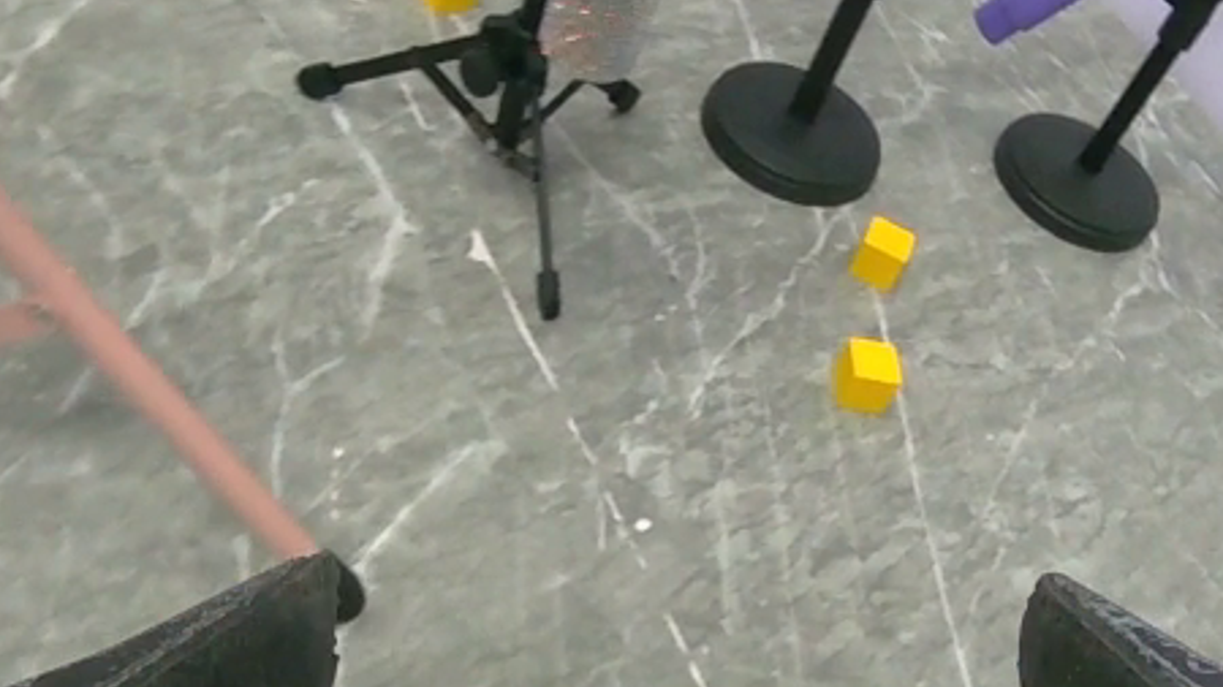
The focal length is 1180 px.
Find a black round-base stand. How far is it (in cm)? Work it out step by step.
Location: (1091, 210)
Opposite edges: (1004, 136), (1151, 233)
Apparent size = sqrt((1151 - 1004)^2 + (233 - 136)^2) = 176 px
True size: about 11.2 cm
Depth = focal length * true size / apparent size = 1180 * 11.2 / 176 = 75.1 cm
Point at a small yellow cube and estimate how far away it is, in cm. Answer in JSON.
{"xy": [868, 373], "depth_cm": 56.7}
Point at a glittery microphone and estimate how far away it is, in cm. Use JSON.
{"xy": [604, 4], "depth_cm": 42.9}
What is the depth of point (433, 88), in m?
0.618
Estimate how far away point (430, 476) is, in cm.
48.1
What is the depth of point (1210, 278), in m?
0.758
